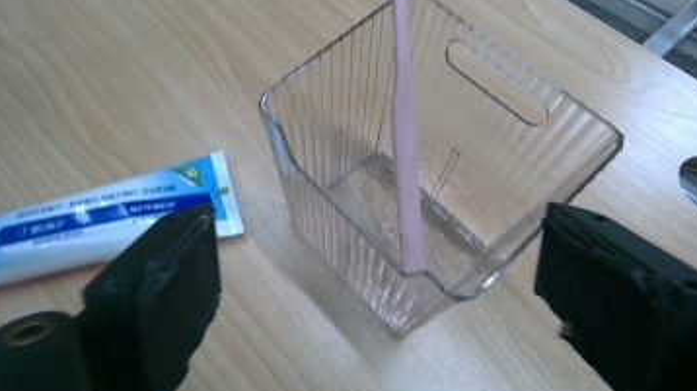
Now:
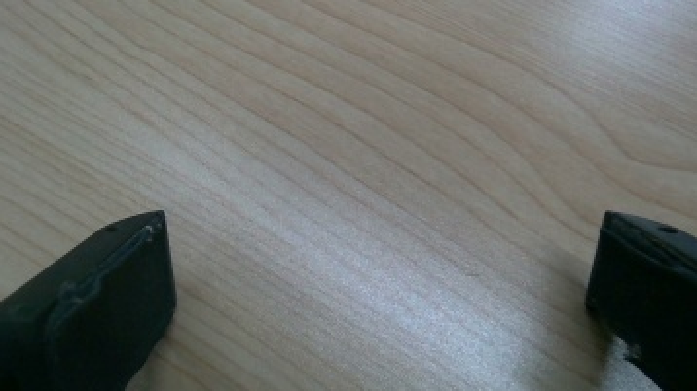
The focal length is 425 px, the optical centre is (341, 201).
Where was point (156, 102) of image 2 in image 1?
out of view
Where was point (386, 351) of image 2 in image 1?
out of view
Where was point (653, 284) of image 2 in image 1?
on the gripper
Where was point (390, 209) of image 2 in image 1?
out of view
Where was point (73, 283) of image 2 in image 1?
on the gripper
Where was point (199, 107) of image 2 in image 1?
out of view
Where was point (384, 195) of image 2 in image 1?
out of view
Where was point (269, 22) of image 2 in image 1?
out of view
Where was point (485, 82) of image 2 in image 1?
out of view
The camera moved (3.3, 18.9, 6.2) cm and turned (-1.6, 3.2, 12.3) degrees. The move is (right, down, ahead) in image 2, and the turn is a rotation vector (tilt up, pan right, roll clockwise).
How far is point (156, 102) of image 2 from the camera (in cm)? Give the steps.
Match in image 1: out of view, so can't triangulate
Depth ≈ 12.3 cm
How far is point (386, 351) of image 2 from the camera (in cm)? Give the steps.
Match in image 1: out of view, so can't triangulate
Depth ≈ 9.3 cm
